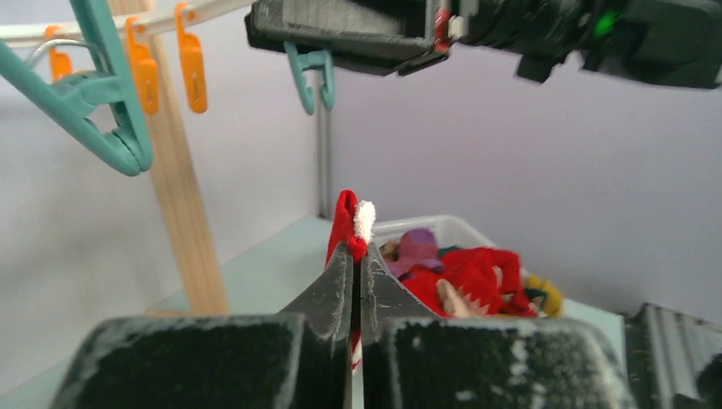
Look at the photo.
Operator: Looking at this photo, would you say the point at (106, 205) is nearer to the camera than the point at (467, 121)?
Robot: yep
Operator: Looking at this photo, would you say the point at (110, 262) is nearer to the camera than the point at (335, 319)?
Robot: nope
Operator: Looking at this photo, would you say the point at (603, 187) is nearer to the camera than the point at (157, 320)?
Robot: nope
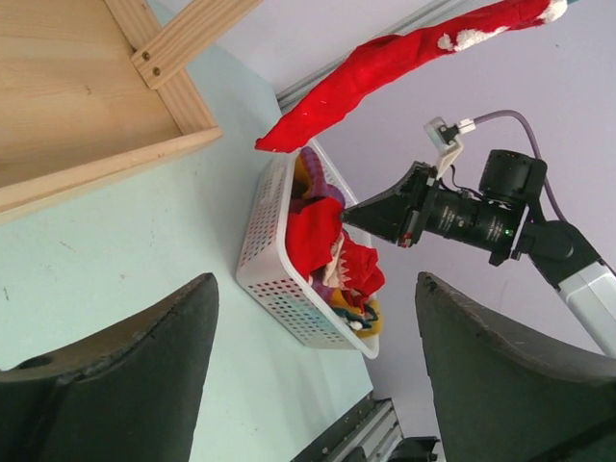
Operator: Looking at this photo, would you say the point at (165, 77) is nearer to the camera than the point at (67, 254)?
Robot: nope
Operator: Looking at this photo, would you say the point at (574, 146) is nearer to the camera than the point at (452, 339)?
Robot: nope
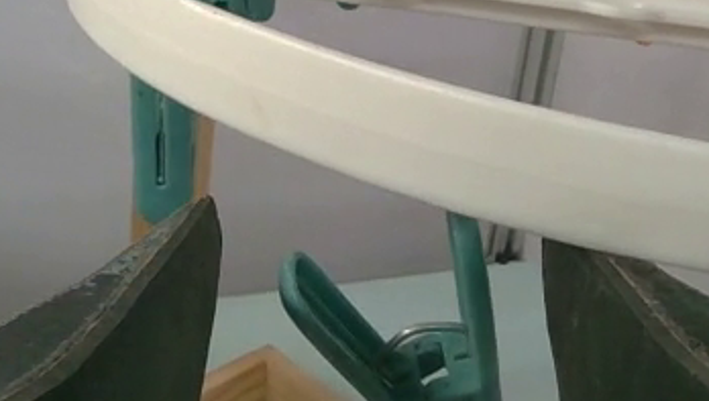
Operator: Looking at this photo, would you say the point at (575, 39) is nearer to the camera than the point at (39, 3)?
Robot: nope
